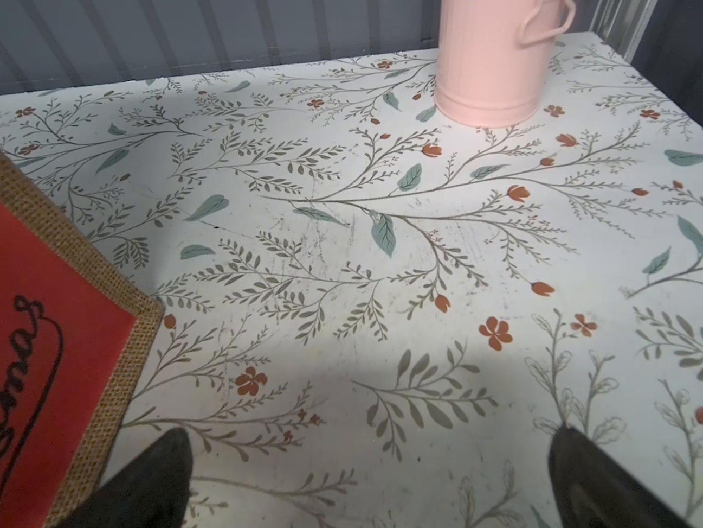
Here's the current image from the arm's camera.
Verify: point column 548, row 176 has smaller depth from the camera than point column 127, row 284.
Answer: nope
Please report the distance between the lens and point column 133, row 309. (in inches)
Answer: 7.9 in
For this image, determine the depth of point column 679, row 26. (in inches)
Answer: 12.3 in
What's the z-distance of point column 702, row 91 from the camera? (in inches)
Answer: 11.6 in
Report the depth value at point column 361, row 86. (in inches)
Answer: 14.0 in
